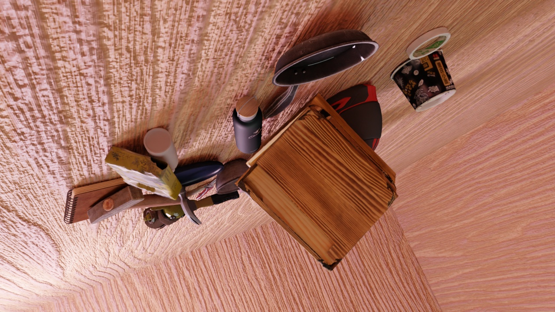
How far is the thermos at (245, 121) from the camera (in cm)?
84.2
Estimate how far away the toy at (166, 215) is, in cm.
125.4
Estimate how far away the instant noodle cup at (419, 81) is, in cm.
98.7
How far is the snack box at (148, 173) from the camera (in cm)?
82.6
